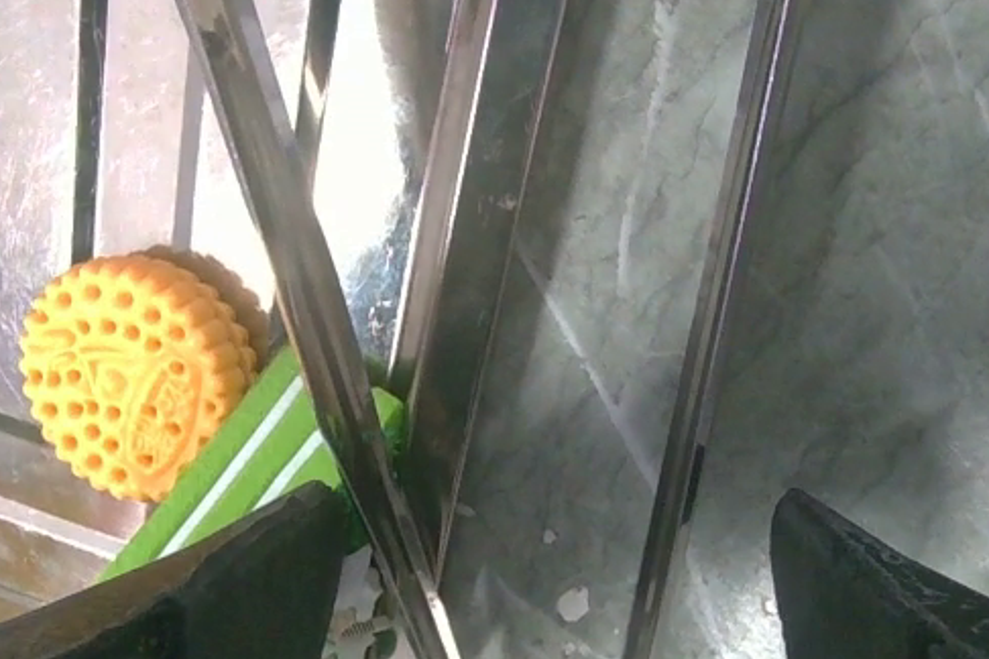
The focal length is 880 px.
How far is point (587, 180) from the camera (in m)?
0.149
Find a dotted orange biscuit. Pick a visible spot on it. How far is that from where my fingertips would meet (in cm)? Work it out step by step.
Where the fingertips would meet: at (553, 503), depth ≈ 14.9 cm
Dotted orange biscuit: at (139, 358), depth ≈ 16.4 cm
Ahead = object depth − fingertip depth = 16.4 − 14.9 = 1.5 cm
Right of the fingertips ≈ -7.8 cm
Down from the fingertips ≈ -2.5 cm
Total distance = √(ahead² + right² + down²) = √(1.5² + (-7.8)² + (-2.5)²) = 8.3 cm
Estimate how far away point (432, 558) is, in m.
0.169
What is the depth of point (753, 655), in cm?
17.0
